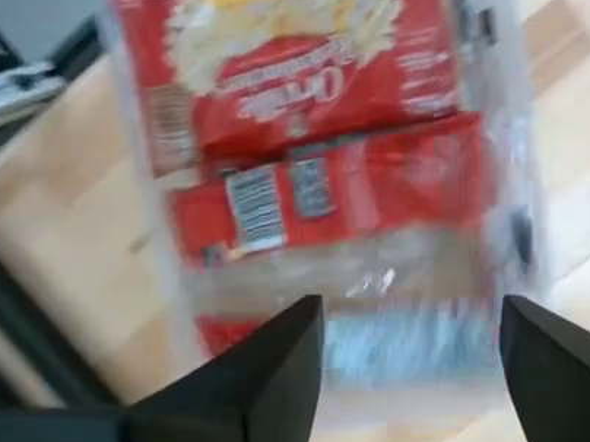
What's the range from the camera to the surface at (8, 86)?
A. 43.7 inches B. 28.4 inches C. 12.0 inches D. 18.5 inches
C
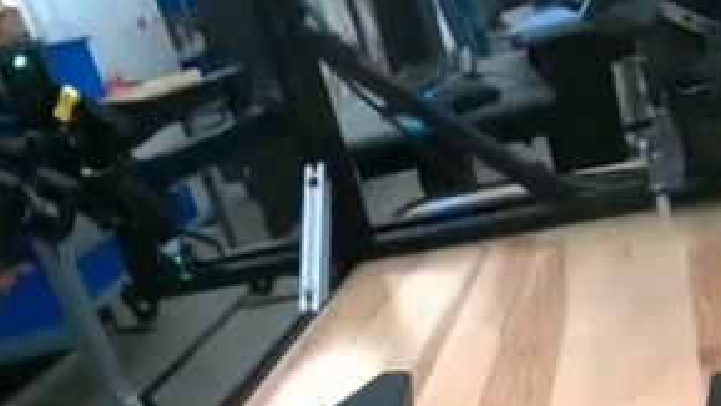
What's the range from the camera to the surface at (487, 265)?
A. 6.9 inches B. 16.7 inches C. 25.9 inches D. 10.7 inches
C
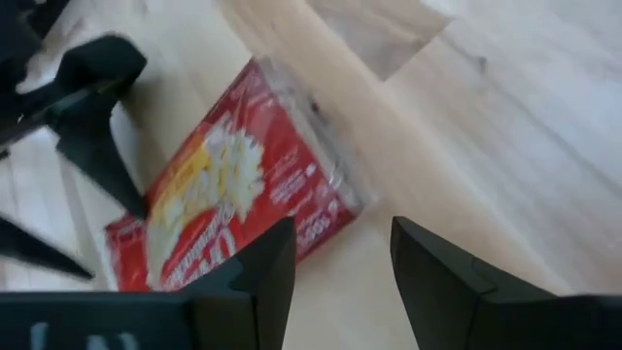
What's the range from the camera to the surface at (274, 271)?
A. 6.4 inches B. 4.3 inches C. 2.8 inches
C
